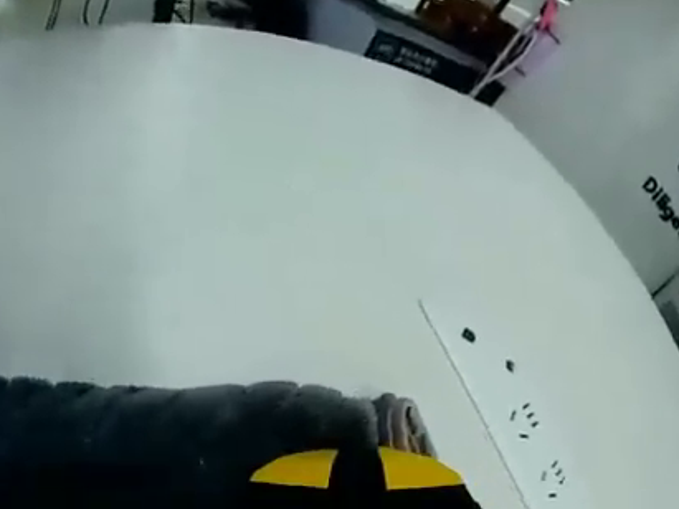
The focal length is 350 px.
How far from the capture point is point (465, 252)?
0.237 m

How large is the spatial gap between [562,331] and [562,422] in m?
0.086

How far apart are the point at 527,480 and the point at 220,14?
2749 millimetres

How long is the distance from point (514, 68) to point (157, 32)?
2393 mm

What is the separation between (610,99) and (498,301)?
2.335 metres

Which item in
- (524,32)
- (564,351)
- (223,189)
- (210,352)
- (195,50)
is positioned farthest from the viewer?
(524,32)

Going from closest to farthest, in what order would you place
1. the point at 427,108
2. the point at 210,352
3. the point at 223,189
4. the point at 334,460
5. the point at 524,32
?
the point at 334,460 < the point at 210,352 < the point at 223,189 < the point at 427,108 < the point at 524,32

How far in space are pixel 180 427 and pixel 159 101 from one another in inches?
8.94

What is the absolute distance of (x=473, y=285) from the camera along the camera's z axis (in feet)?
0.708

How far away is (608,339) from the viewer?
0.268 meters

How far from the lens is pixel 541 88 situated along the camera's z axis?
1.877 m

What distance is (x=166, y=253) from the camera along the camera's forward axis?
139mm

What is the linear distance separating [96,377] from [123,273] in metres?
0.046

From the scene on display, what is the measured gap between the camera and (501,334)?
0.196 metres

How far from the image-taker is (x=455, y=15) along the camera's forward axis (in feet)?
6.522

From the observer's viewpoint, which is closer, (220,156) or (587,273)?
(220,156)

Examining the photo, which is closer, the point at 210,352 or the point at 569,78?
the point at 210,352

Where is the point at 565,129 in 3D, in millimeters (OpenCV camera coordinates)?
(1472, -865, 1850)

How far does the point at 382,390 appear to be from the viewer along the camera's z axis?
0.454ft

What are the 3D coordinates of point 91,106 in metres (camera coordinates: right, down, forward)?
(-0.175, -0.110, 0.186)

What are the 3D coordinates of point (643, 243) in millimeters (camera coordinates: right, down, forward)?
(1889, -130, 1569)

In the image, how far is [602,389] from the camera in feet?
0.692

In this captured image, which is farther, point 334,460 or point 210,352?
point 210,352
